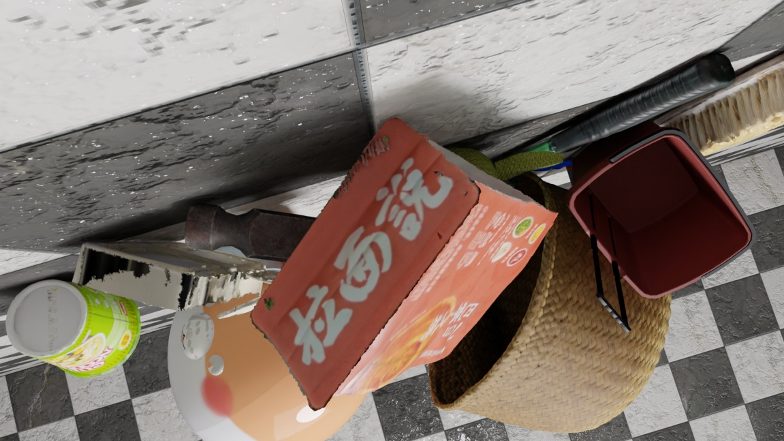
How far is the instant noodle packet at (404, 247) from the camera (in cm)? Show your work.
Opposite edges: (478, 169), (309, 406)
Physical span parallel to the image plane ≈ 20.7 cm
Span in the image = √((478 - 309)² + (406 - 169)²) = 291 px
Focal length ≈ 630 px
Depth = focal length · physical span / span in the image = 630 · 20.7 / 291 = 44.8 cm
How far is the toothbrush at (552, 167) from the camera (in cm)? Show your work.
Opposite edges: (533, 170), (571, 160)
Physical span parallel to the image plane ≈ 4.9 cm
Span in the image = √((571 - 533)² + (170 - 160)²) = 39 px
Depth = focal length · physical span / span in the image = 630 · 4.9 / 39 = 79.2 cm
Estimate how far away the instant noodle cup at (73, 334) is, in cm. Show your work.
Opposite edges: (7, 310), (136, 346)
Physical span parallel to the image plane ≈ 13.0 cm
Span in the image = √((136 - 7)² + (346 - 310)²) = 134 px
Depth = focal length · physical span / span in the image = 630 · 13.0 / 134 = 61.1 cm
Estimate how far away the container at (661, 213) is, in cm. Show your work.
Opposite edges: (596, 141), (692, 283)
Physical span parallel to the image plane ≈ 15.4 cm
Span in the image = √((692 - 596)² + (283 - 141)²) = 171 px
Depth = focal length · physical span / span in the image = 630 · 15.4 / 171 = 56.7 cm
